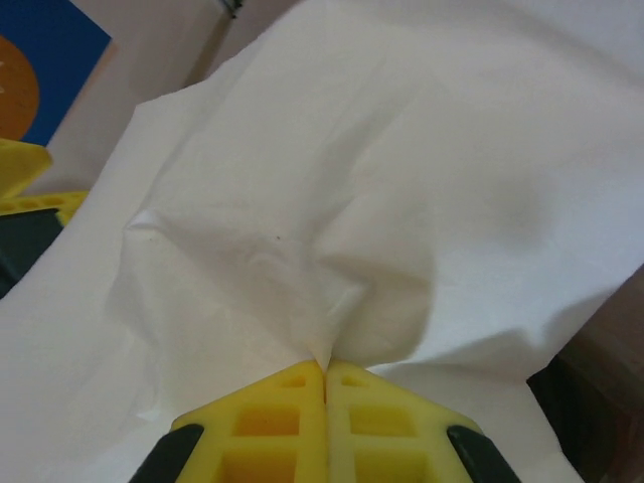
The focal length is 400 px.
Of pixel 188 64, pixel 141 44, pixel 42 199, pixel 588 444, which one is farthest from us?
pixel 188 64

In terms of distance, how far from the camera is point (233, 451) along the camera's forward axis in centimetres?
5.9

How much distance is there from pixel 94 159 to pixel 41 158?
16.95 inches

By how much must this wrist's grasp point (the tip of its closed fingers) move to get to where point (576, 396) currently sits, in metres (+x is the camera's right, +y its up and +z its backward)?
(0.181, -0.077, -0.184)

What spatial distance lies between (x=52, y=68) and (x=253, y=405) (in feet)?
2.35

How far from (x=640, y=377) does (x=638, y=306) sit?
4.8 centimetres

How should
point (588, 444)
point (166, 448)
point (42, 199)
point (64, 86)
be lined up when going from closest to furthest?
1. point (166, 448)
2. point (42, 199)
3. point (588, 444)
4. point (64, 86)

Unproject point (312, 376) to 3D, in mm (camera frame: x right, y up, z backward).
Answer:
(-2, -28, -82)

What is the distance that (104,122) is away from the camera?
66.9cm

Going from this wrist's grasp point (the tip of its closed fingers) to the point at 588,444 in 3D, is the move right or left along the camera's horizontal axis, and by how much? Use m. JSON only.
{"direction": "right", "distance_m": 0.181}

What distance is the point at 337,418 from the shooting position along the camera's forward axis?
0.07m

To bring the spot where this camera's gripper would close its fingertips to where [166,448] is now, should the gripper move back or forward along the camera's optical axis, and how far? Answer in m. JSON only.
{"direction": "back", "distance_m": 0.036}

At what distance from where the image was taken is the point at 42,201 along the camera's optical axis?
218 millimetres

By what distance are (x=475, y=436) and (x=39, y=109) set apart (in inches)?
28.76

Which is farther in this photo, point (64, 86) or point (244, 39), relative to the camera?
point (244, 39)

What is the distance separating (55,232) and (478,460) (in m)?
0.23

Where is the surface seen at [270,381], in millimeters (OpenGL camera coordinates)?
(-10, -28, -80)

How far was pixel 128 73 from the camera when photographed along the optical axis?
0.69 meters

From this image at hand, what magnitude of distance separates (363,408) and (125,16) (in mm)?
793

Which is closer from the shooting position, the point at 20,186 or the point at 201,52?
the point at 20,186

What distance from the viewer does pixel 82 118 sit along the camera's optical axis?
0.64m

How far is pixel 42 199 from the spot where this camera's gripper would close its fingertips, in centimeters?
20.9

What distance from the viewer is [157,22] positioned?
2.320ft

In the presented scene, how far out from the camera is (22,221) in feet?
0.65

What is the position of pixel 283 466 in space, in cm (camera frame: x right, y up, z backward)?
(-0.6, -3.4, -5.9)

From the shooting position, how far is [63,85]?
2.000 ft

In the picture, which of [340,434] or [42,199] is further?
[42,199]
